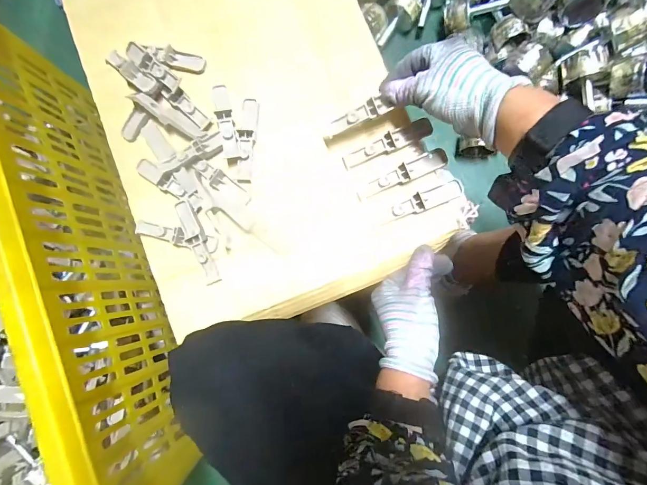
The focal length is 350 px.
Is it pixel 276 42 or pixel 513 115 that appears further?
pixel 276 42

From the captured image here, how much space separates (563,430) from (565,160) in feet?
0.745

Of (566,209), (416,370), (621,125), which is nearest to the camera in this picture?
(621,125)

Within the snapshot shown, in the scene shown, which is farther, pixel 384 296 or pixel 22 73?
pixel 22 73

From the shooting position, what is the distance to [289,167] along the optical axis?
405 millimetres

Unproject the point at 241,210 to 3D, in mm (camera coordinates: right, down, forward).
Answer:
(-94, -36, 395)

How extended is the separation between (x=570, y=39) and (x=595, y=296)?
21.42 inches

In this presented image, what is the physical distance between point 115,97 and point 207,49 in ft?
0.424

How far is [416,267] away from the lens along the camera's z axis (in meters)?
0.358

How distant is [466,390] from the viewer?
1.160 feet

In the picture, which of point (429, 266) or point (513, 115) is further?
point (429, 266)

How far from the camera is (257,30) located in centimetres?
42.9

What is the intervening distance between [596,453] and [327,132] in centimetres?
38.8

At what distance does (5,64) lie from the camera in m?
0.467

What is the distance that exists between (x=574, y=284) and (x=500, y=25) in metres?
0.514

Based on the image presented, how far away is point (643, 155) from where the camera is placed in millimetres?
221

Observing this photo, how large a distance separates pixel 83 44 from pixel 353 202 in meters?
0.407

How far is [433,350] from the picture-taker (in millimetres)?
335

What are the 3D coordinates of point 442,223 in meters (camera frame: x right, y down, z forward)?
(0.189, -0.030, 0.549)

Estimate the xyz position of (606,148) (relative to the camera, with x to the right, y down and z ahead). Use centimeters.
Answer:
(18.6, -6.2, 22.9)

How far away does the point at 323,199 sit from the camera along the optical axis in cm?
39.5

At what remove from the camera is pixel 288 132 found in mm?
407

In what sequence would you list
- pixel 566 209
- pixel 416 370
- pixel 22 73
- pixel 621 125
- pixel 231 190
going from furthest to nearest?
pixel 22 73
pixel 231 190
pixel 416 370
pixel 566 209
pixel 621 125
